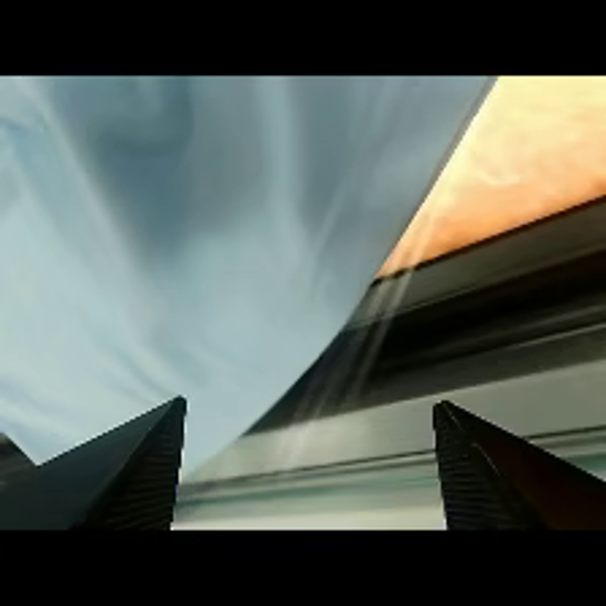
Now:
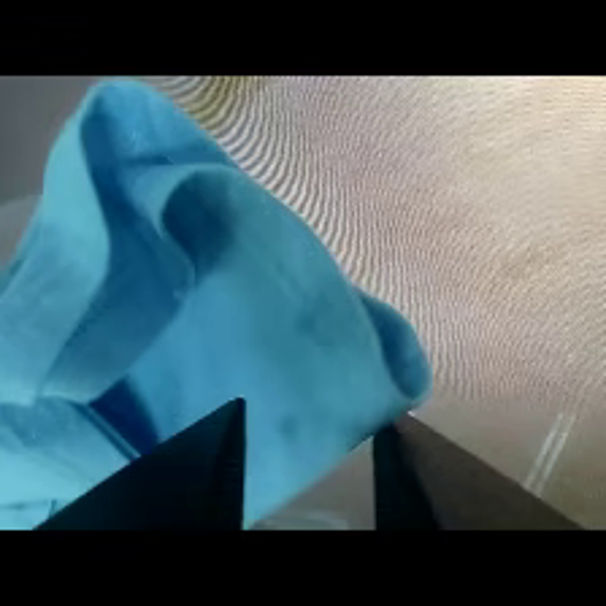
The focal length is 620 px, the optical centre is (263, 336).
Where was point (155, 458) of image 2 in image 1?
on the gripper
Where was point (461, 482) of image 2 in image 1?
on the gripper
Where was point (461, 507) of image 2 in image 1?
on the gripper
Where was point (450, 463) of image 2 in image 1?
on the gripper
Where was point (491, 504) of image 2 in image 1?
on the gripper
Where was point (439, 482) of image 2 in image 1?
on the gripper
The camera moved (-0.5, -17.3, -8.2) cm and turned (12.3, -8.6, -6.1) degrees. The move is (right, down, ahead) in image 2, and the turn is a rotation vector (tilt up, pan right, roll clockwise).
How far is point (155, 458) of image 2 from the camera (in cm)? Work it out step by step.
Same point in image 1: it moves with the camera, so can't triangulate
Estimated depth ≈ 13.1 cm
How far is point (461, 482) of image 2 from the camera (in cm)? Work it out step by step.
Same point in image 1: it moves with the camera, so can't triangulate
Estimated depth ≈ 12.2 cm
